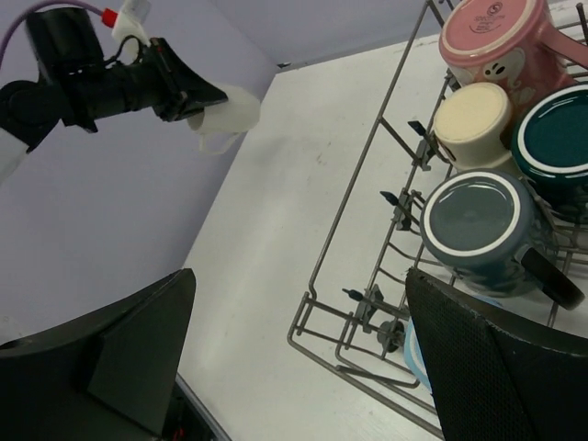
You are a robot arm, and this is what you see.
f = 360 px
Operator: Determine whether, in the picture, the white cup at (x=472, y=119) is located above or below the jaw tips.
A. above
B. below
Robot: A
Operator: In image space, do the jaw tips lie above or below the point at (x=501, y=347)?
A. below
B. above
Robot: B
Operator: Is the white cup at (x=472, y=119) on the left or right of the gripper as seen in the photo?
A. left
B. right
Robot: B
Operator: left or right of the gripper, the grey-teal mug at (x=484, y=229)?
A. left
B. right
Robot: B
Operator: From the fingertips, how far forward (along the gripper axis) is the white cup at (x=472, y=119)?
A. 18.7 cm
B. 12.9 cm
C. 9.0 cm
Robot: A
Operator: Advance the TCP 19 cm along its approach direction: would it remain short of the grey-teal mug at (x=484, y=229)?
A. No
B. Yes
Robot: A
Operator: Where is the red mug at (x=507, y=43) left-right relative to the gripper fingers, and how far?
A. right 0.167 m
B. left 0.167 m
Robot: A
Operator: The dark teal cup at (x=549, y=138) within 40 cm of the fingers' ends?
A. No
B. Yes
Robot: B
